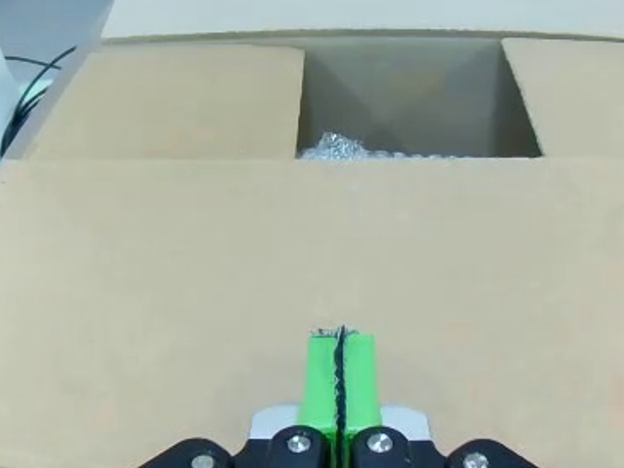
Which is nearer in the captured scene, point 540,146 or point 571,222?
point 571,222

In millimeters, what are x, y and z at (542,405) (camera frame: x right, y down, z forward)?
(63, 47, 157)

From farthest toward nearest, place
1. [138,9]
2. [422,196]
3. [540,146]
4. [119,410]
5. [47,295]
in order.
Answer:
[138,9]
[540,146]
[422,196]
[47,295]
[119,410]

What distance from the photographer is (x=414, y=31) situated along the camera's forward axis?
1.058 feet

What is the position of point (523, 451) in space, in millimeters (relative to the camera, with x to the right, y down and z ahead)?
(55, 57, 149)

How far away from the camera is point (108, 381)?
167mm

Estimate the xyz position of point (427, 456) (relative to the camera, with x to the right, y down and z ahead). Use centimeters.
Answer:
(2.1, 4.0, 10.6)

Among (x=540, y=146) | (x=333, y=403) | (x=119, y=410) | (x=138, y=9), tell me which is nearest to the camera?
(x=333, y=403)

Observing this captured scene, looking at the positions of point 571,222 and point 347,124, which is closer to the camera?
point 571,222

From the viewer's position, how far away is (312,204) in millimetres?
209

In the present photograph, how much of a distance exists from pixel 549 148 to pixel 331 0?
0.157m

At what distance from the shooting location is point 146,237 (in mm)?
201

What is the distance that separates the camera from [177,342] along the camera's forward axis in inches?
6.90

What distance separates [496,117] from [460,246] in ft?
0.607

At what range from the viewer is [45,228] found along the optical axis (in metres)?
0.204

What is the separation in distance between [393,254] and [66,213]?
0.115 meters

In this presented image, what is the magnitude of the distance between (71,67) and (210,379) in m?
0.458

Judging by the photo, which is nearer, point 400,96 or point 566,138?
point 566,138

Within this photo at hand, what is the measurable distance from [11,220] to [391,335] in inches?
5.48

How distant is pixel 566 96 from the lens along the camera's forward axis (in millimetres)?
274

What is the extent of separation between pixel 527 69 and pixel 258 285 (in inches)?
7.53

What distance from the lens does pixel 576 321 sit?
173 mm

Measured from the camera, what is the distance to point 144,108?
0.913 feet
